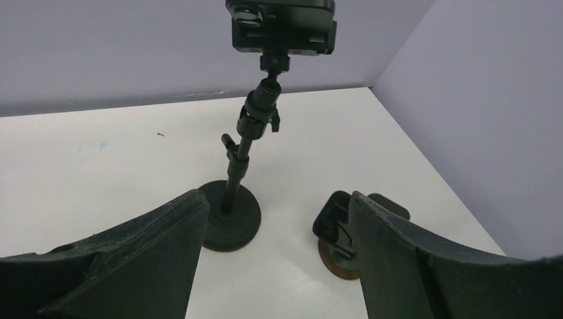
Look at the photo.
Q1. Along the viewing direction, how far away is the point at (134,212), in mm? Roughly is fine. Reply in plain English.
A1. The depth is 393 mm.

Q2. Would you say the point at (263,225) is behind the point at (459,268), depth-wise, from the camera's view? (yes/no)
A2. yes

Q3. Is the gap between the camera and the point at (410,206) smaller than 1000 mm? (yes/no)
A3. yes

Q4. Which is farther from the spot the photo was taken from, the point at (516,249) or the point at (238,159)? Reply in plain English.
A4. That's the point at (516,249).

Q5. Depth estimate for the point at (288,113), please. I need it in mm. Roughly is fine. Reply in plain English.
A5. The depth is 628 mm.

Q6. How distant is the point at (288,113) from the point at (516,249), in mm? Roughly is fine. Reply in plain English.
A6. 574 mm

